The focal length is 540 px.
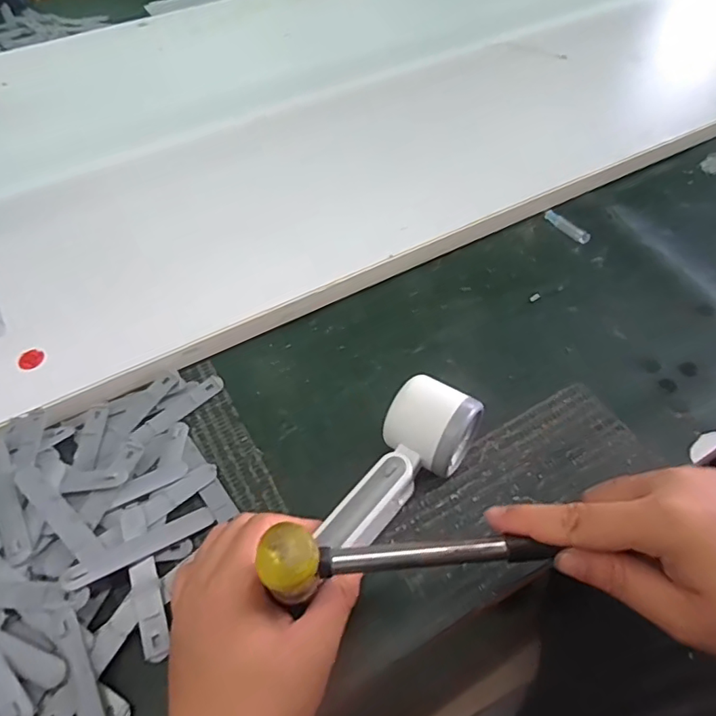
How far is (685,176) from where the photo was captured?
0.546m

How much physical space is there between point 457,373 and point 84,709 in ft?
1.049

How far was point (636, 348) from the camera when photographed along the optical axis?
445mm

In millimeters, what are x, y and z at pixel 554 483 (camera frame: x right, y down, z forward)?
(142, 89, 383)

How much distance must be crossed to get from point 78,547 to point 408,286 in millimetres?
324

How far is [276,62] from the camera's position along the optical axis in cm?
74.9

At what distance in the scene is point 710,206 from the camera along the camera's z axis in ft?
1.736

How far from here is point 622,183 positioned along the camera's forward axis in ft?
1.781

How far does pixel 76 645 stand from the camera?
33.1cm

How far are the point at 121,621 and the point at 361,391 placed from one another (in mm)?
216

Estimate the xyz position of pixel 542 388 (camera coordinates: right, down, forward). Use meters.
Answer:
(0.151, 0.024, 0.432)

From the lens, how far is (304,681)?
0.943 feet

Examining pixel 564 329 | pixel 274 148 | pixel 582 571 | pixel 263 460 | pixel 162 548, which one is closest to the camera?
pixel 582 571

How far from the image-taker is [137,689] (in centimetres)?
33.3

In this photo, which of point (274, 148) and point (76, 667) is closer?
point (76, 667)

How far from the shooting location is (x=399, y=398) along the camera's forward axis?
0.376 meters

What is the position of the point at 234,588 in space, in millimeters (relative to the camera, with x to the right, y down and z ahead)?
(-63, 119, 289)

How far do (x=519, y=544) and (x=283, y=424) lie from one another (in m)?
0.204

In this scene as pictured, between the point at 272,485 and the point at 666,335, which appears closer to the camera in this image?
the point at 272,485

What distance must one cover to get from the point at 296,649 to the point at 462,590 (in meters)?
0.116

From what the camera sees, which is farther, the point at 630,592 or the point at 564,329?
the point at 564,329

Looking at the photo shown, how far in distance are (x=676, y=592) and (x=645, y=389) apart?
0.209 metres

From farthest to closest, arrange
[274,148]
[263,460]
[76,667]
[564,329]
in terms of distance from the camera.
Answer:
[274,148]
[564,329]
[263,460]
[76,667]
